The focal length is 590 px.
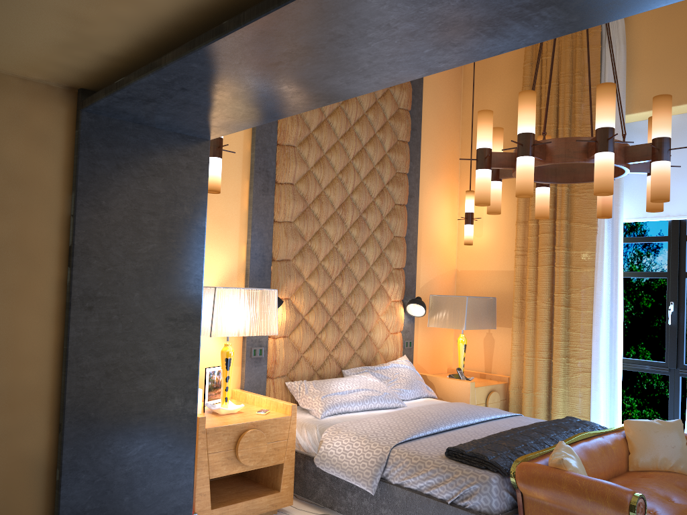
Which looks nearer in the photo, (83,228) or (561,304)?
(83,228)

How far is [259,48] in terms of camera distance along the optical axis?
166 cm

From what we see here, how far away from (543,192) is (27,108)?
291 centimetres

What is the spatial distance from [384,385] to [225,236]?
170 cm

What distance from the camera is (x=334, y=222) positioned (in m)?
4.85

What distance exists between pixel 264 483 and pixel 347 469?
63 centimetres

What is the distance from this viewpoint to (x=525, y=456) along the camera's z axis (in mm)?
3106

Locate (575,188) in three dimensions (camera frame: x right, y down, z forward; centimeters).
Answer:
(199, -70, 510)

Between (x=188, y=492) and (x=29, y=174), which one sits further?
(x=188, y=492)

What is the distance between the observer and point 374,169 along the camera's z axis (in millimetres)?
5197

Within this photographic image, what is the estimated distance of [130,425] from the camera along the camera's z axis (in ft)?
8.16

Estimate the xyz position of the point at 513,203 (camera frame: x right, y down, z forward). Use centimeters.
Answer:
(163, -64, 571)

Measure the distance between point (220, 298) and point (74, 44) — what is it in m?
1.87

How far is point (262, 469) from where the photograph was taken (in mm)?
3883

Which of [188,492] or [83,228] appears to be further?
[188,492]

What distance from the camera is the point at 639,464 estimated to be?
144 inches

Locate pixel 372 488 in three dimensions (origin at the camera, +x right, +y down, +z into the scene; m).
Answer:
(0.16, 1.25, 3.41)

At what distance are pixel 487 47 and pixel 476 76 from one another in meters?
4.82

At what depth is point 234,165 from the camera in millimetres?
4298

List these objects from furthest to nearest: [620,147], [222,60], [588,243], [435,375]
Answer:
[435,375] > [588,243] > [620,147] > [222,60]

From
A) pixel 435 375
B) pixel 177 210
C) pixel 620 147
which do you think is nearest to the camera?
pixel 177 210

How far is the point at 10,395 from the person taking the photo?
2212 mm

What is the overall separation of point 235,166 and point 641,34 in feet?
11.6
